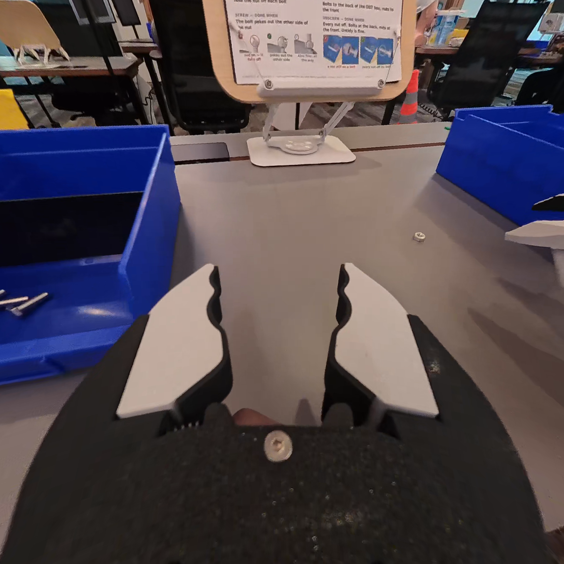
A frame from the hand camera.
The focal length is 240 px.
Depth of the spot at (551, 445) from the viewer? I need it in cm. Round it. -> It's 17 centimeters away.
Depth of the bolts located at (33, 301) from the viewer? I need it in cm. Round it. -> It's 23 centimeters away.
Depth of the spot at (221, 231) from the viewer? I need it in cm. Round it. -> It's 33 centimeters away.
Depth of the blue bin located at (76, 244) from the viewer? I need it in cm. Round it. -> It's 26 centimeters away.
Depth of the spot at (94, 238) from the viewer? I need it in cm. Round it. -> It's 26 centimeters away.
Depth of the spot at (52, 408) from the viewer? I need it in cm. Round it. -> It's 18 centimeters away.
